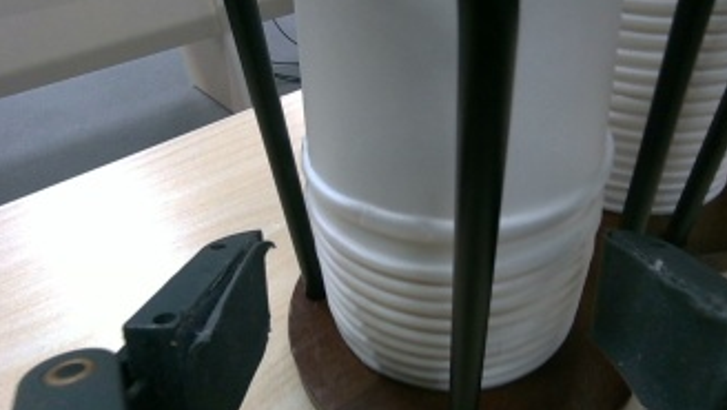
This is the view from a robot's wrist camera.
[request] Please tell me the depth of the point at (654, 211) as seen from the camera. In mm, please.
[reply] Close to 162 mm.
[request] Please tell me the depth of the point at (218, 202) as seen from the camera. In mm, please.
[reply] Close to 221 mm.
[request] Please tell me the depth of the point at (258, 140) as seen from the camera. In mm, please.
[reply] Close to 267 mm.
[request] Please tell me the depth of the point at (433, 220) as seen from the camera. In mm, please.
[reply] Close to 92 mm.
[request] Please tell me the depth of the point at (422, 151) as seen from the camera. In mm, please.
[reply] Close to 85 mm.
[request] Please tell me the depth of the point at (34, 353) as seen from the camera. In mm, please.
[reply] Close to 161 mm.
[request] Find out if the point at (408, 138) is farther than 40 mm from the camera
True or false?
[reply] true
